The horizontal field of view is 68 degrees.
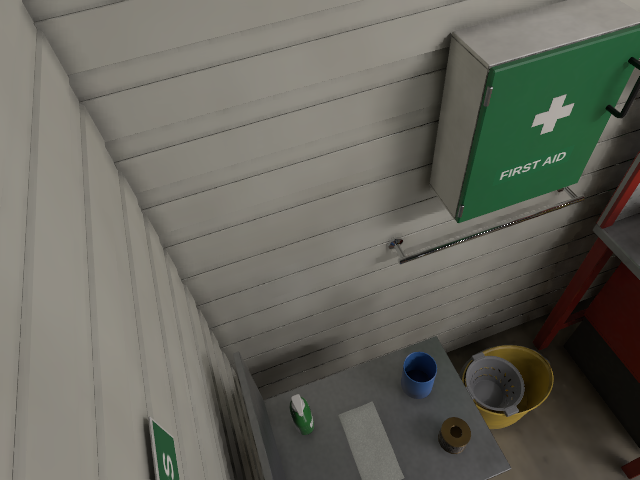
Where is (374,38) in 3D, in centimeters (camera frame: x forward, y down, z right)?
(86.0, -36.8, 10.0)

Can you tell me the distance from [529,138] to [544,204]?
0.608 meters

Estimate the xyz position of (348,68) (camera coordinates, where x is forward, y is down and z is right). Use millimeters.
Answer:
(888, -324, 54)

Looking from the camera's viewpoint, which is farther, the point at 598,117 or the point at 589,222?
the point at 589,222

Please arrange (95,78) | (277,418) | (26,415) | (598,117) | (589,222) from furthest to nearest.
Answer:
(589,222), (277,418), (598,117), (95,78), (26,415)

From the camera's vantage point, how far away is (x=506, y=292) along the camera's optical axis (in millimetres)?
1961

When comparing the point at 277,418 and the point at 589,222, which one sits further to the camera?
the point at 589,222

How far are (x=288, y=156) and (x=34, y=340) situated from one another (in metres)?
0.705

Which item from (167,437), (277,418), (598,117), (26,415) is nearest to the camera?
(26,415)

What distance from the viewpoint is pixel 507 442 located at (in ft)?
6.539

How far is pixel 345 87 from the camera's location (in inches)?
36.39

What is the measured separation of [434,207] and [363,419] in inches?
23.84

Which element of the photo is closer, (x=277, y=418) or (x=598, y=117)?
(x=598, y=117)

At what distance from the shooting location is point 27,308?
0.379 metres

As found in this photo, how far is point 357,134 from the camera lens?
1026 mm

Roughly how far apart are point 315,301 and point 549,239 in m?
0.905

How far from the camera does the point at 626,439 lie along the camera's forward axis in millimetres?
1964

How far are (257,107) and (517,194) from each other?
25.90 inches

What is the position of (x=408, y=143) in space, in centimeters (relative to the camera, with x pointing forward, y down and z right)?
(109.4, -22.4, 20.6)

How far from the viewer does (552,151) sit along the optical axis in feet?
3.451

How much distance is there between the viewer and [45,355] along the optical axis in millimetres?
378

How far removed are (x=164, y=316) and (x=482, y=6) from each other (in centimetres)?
82.3

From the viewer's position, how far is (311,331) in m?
1.630
